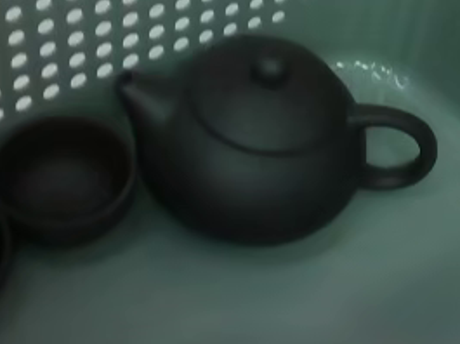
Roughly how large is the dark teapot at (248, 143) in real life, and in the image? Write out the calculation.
True span ≈ 8.1 cm
Edges: (145, 178), (367, 104)
Span in pixels = √((367 - 145)² + (178 - 104)²) = 234 px
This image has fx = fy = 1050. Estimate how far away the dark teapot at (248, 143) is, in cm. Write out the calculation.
Depth = focal length × true span / span in pixels = 1050 × 8.1 / 234 = 36.3 cm
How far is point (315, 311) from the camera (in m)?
0.366
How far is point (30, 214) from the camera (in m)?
0.349
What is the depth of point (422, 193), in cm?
40.8
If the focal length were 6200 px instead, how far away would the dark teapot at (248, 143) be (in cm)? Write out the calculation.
Depth = focal length × true span / span in pixels = 6200 × 8.1 / 234 = 214.6 cm
